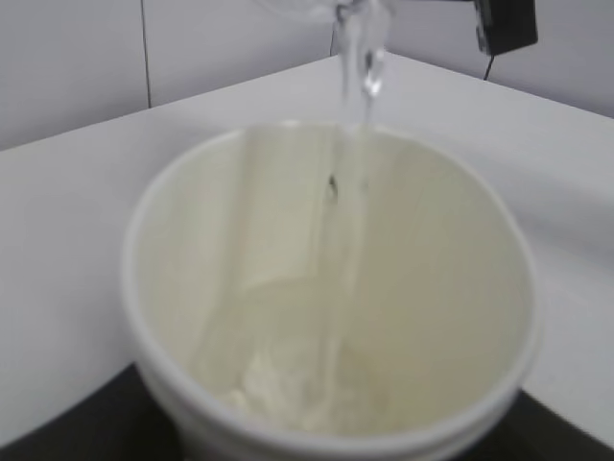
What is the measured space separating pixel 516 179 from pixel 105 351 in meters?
0.33

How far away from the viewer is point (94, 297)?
0.742ft

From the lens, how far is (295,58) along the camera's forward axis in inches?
23.36

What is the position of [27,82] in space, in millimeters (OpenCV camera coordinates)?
(-198, -94, 337)

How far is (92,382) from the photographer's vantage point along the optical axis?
0.19m

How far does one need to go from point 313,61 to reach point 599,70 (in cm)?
34.3

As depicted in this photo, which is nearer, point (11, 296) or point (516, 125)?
point (11, 296)

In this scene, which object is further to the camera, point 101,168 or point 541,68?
point 541,68

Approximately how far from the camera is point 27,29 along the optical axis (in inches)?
12.67

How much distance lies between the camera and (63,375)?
19.0 centimetres

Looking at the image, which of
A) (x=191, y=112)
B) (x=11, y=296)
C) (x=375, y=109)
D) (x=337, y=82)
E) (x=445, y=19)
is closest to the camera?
(x=11, y=296)

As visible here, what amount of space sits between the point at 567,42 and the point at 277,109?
36.7cm

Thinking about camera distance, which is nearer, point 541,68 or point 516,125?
point 516,125

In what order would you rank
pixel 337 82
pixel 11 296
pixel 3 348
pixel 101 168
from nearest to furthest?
pixel 3 348 < pixel 11 296 < pixel 101 168 < pixel 337 82

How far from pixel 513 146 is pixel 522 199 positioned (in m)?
0.11

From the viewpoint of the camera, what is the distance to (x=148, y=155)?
13.68 inches

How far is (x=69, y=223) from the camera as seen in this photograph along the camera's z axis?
27.1 cm

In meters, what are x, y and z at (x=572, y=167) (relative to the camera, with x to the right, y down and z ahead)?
(0.236, -0.042, 0.423)

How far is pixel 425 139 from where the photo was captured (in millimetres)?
438

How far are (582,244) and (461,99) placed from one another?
11.10 inches

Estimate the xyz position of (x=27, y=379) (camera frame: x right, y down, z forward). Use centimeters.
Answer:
(-10.9, 6.4, 18.6)

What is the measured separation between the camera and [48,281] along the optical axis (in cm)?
23.1

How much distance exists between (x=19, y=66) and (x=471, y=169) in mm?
346
